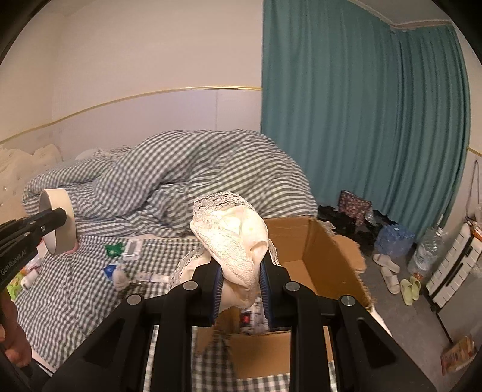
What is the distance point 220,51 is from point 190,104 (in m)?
0.472

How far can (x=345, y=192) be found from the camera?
1757 millimetres

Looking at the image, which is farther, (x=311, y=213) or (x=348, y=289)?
(x=311, y=213)

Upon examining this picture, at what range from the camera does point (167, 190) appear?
54.2 cm

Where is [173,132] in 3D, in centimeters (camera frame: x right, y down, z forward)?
(-24.1, -24.8, 59.9)

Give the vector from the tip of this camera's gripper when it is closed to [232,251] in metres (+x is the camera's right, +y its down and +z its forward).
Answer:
(-0.006, -0.009, -0.028)

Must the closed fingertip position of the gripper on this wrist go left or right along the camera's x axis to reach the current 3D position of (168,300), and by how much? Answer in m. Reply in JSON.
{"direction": "left", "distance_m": 0.031}

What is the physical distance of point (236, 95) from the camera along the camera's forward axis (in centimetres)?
119.4

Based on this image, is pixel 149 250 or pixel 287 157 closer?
pixel 149 250

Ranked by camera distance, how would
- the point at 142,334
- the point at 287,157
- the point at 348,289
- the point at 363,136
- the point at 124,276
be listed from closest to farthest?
the point at 142,334
the point at 348,289
the point at 124,276
the point at 287,157
the point at 363,136

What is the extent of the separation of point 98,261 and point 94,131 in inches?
51.90

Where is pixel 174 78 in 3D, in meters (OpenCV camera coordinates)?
(-0.493, -0.910, 1.079)

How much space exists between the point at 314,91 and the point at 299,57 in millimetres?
310

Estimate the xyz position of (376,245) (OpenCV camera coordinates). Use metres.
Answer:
(1.225, 0.395, 1.321)

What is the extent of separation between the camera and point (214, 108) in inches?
48.21

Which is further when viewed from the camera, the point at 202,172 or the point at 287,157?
the point at 287,157

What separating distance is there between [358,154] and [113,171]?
1.959m

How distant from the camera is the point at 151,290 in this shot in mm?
405

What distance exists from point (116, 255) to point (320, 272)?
2.006 ft

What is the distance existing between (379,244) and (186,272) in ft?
5.766

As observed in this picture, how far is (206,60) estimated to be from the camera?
104.5cm

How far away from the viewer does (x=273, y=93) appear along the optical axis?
1.246 m

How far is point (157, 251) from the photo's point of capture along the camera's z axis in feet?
1.768

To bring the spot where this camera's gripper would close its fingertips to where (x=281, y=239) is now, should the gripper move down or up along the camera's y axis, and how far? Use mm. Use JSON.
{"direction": "down", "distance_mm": 58}

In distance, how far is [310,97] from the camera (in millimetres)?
1265

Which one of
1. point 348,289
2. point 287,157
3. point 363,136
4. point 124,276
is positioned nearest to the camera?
point 348,289

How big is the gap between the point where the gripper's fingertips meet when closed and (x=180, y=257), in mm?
453
